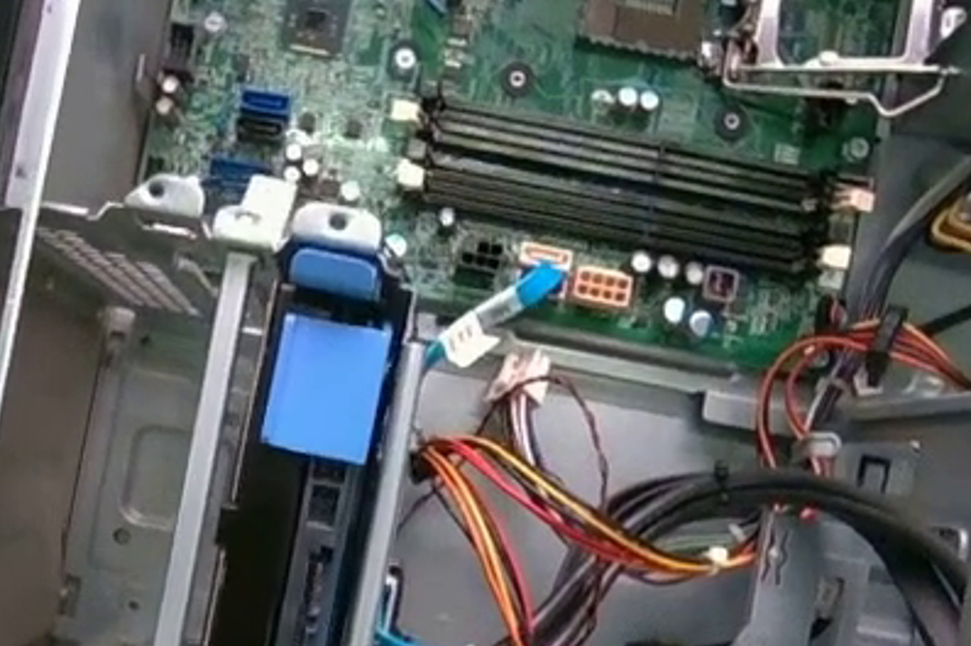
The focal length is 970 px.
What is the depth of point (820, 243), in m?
0.31
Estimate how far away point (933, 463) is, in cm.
26.3
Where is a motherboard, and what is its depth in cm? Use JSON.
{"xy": [468, 47], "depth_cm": 32.9}
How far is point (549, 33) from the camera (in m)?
0.33
